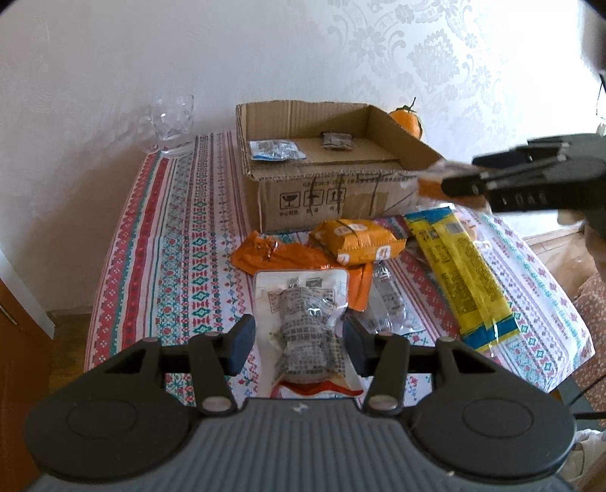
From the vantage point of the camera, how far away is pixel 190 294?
9.54 inches

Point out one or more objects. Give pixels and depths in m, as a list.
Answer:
- patterned tablecloth (171,235): 0.289 m
- long yellow packet (462,280): 0.243 m

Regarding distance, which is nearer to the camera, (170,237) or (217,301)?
(217,301)

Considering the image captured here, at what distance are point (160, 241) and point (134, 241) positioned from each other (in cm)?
3.4

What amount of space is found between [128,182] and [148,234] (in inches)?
11.89

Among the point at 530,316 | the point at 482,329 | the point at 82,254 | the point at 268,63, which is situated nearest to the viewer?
the point at 482,329

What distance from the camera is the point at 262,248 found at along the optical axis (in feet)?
0.86

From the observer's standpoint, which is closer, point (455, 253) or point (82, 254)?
point (455, 253)

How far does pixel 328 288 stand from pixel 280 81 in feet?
1.47

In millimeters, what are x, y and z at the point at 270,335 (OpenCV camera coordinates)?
(-15, 42, 142)

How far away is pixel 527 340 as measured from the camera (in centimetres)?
21.5

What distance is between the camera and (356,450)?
0.04 metres

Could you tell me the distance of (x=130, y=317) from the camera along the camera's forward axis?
0.707ft

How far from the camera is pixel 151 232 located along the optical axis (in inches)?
11.59

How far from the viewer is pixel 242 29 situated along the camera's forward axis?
0.36 m

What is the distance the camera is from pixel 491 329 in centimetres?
20.4

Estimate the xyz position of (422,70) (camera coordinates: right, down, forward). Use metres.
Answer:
(0.271, -0.404, 0.483)

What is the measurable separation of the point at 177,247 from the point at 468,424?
0.29 m
